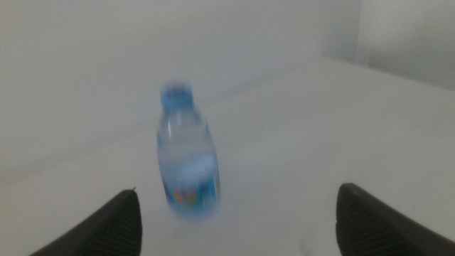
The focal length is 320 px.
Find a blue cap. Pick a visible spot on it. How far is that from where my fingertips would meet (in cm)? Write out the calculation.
Where the fingertips would meet: at (241, 207), depth ≈ 11.9 cm
Blue cap: at (179, 100), depth ≈ 30.8 cm
Forward = object depth - fingertip depth = 30.8 - 11.9 = 18.9 cm
Right of the fingertips ≈ -5.3 cm
Down from the fingertips ≈ -5.7 cm
Distance = √(forward² + right² + down²) = √(18.9² + (-5.3)² + (-5.7)²) = 20.4 cm
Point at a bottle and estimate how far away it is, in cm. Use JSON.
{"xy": [193, 193], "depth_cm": 35.1}
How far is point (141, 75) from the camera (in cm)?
54.1
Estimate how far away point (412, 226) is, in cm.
8.4
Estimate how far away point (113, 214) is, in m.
0.094
